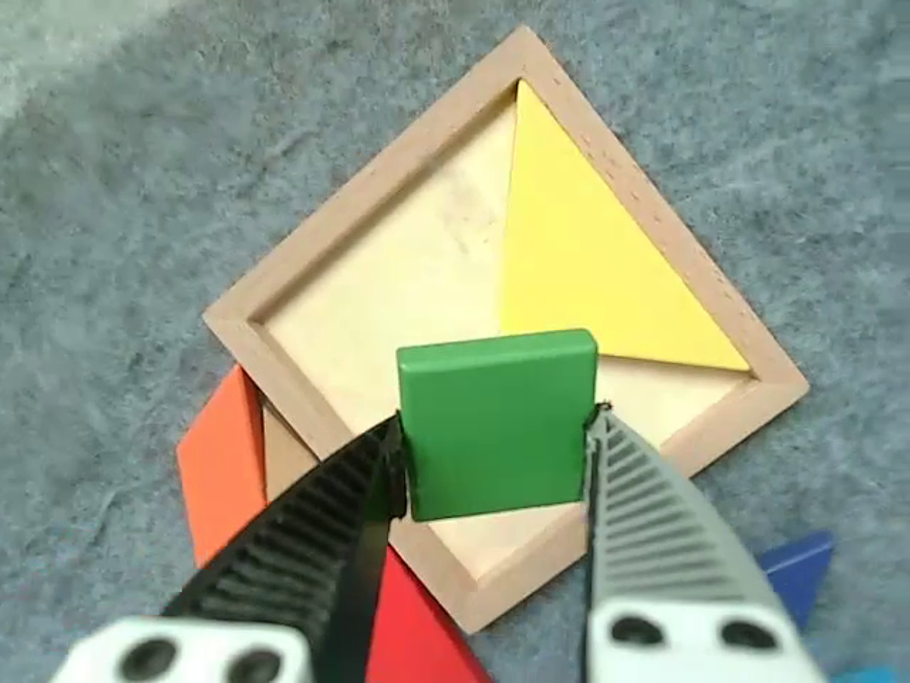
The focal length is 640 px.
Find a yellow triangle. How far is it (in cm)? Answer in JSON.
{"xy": [583, 266], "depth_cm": 17.1}
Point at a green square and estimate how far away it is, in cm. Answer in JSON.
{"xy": [498, 409], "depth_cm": 12.0}
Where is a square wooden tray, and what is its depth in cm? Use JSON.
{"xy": [390, 269], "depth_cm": 18.3}
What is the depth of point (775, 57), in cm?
16.7
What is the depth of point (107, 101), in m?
0.188
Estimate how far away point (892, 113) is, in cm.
16.6
